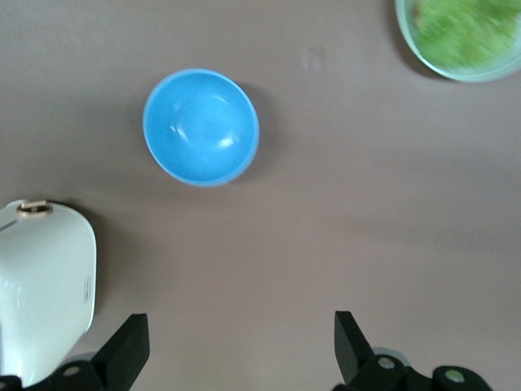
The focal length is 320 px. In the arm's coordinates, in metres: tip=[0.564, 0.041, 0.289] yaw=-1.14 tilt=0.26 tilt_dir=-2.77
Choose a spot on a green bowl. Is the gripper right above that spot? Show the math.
Green bowl: at (505, 64)
Where the gripper would land: (258, 170)
Error right in the image ≈ 0.300 m
Error up in the image ≈ 0.131 m
Image right, in the arm's axes = (cos(yaw), sin(yaw)) = (cos(-1.14), sin(-1.14)) = (0.418, -0.909)
Image up, in the arm's axes = (-sin(yaw), cos(yaw)) = (0.909, 0.418)
Move = error right × image right + error up × image up = 0.300 × (0.418, -0.909) + 0.131 × (0.909, 0.418) = (0.244, -0.218) m
New position = tip + move = (0.564, 0.041) + (0.244, -0.218) = (0.808, -0.177) m
Distance to move = √(0.244² + (-0.218)²) = 0.327 m
Lined up (within 0.02 m)? 0.327 ≥ 0.02, so no
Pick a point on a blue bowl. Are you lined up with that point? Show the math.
Blue bowl: at (199, 117)
Where the gripper would land: (258, 170)
Error right in the image ≈ -0.075 m
Error up in the image ≈ 0.075 m
Image right, in the arm's axes = (cos(yaw), sin(yaw)) = (cos(-1.14), sin(-1.14)) = (0.418, -0.909)
Image up, in the arm's axes = (-sin(yaw), cos(yaw)) = (0.909, 0.418)
Move = error right × image right + error up × image up = -0.075 × (0.418, -0.909) + 0.075 × (0.909, 0.418) = (0.037, 0.100) m
New position = tip + move = (0.564, 0.041) + (0.037, 0.100) = (0.601, 0.141) m
Distance to move = √(0.037² + 0.100²) = 0.107 m
Lined up (within 0.02 m)? 0.107 ≥ 0.02, so no
